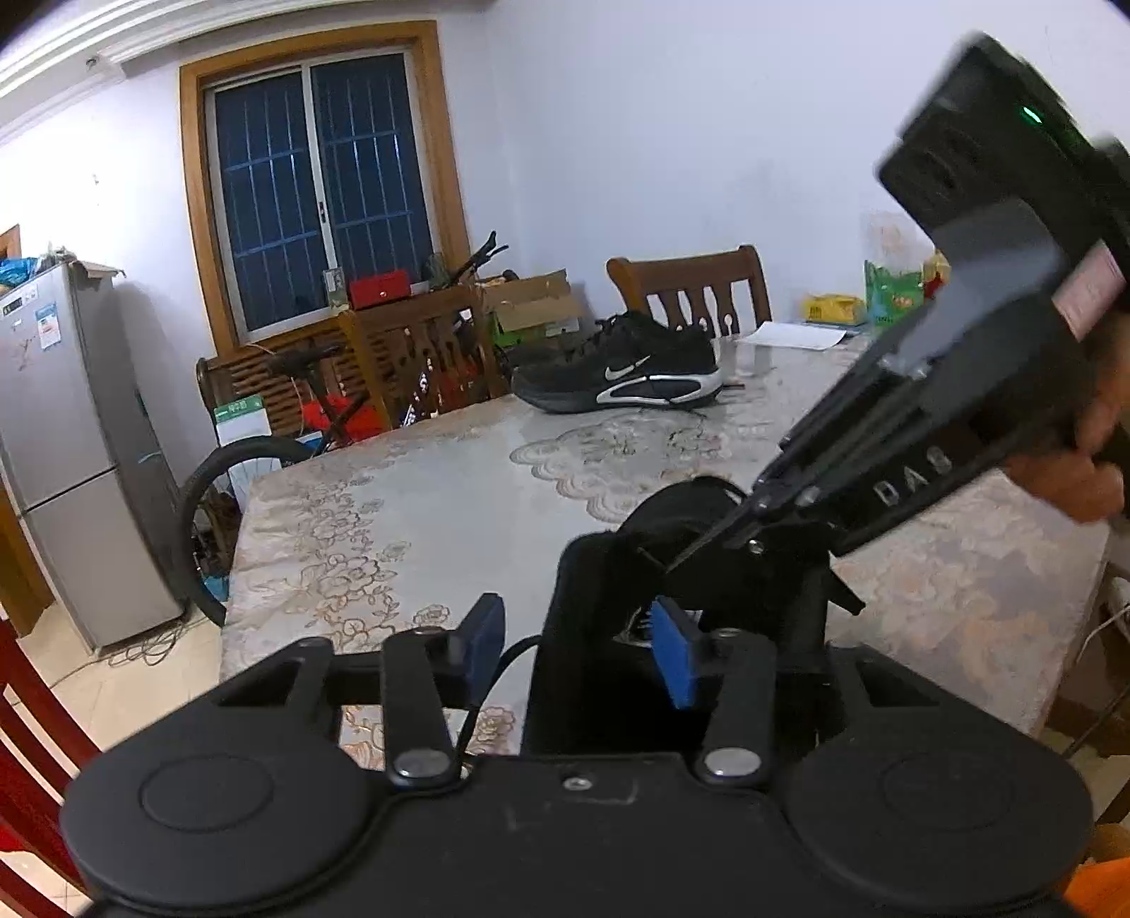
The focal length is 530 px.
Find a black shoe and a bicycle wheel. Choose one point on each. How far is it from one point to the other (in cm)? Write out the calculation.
Black shoe: at (633, 361), depth ≈ 66.2 cm
Bicycle wheel: at (205, 540), depth ≈ 168.1 cm
Offset in the image plane ≈ 157.5 cm
Depth offset = 168.1 − 66.2 = 101.9 cm
Distance = √(offset in the image plane² + depth offset²) = √(157.5² + 101.9²) = 187.6 cm
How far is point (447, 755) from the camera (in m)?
0.061
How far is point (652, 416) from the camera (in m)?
0.658
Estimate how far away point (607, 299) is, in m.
1.970
